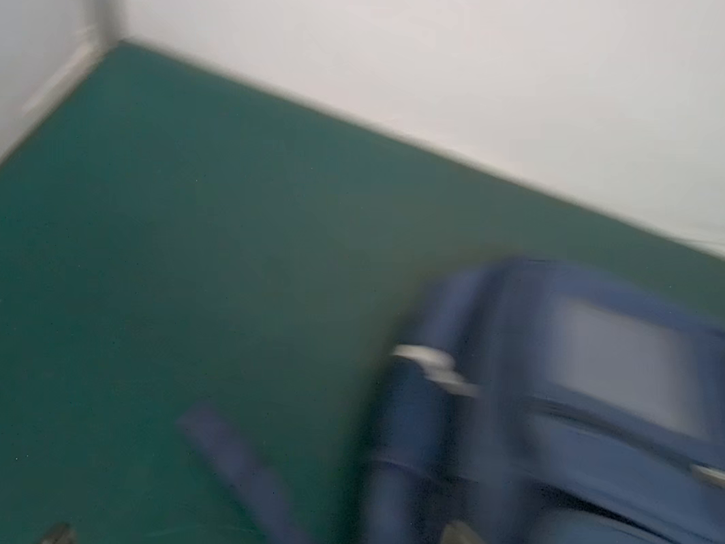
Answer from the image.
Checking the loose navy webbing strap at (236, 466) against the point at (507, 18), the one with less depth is the loose navy webbing strap at (236, 466).
